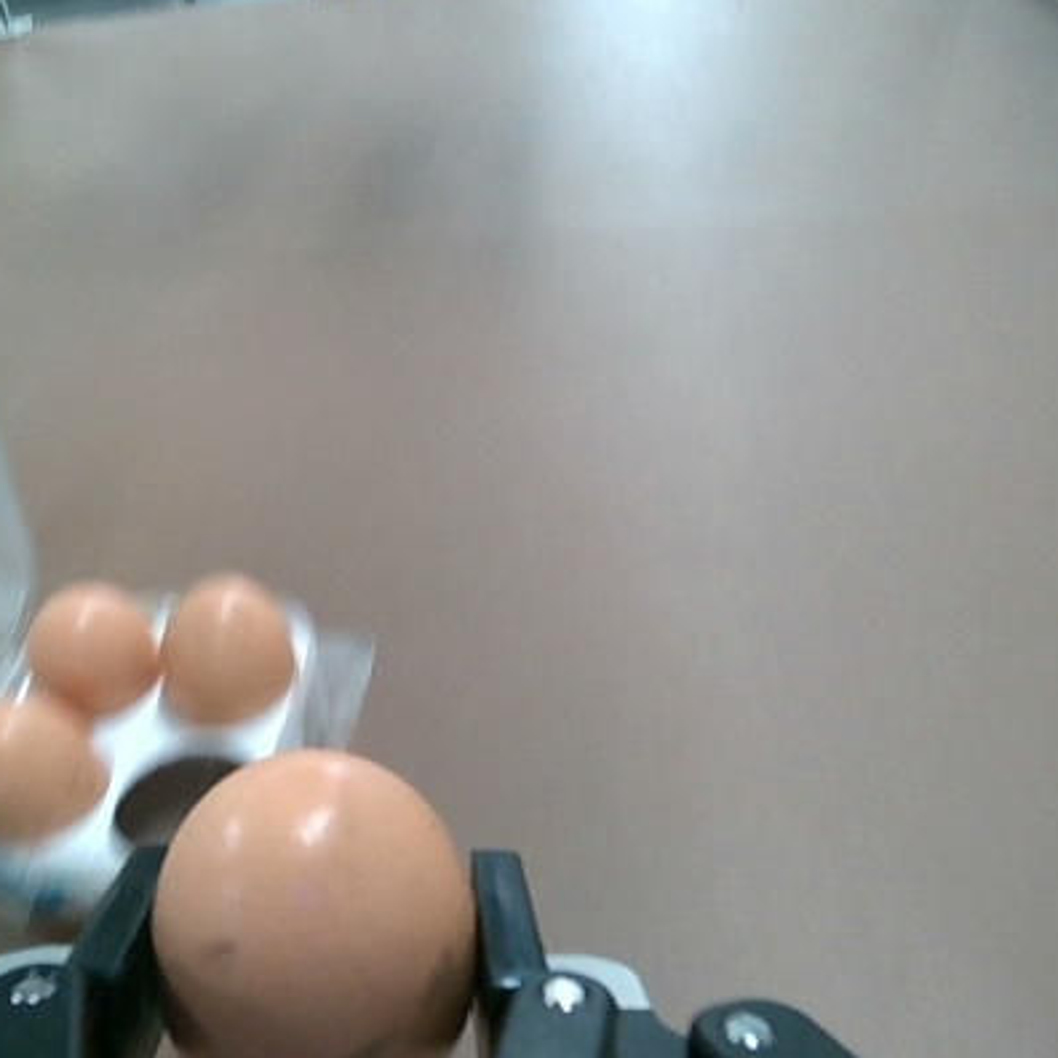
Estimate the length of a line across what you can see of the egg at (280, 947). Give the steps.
Actual size ≈ 4.1 cm
Endpoints: (156, 947), (474, 947)
Size in the image = 474 − 156 = 318 px
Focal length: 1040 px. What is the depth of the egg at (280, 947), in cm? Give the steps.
Depth = focal length × actual size ÷ size in the image = 1040 × 4.1 ÷ 318 = 13.4 cm
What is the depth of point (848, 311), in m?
0.506
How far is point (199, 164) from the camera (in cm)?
80.4
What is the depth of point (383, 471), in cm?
45.0
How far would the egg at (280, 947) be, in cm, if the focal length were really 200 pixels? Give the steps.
Depth = focal length × actual size ÷ size in the image = 200 × 4.1 ÷ 318 = 2.6 cm
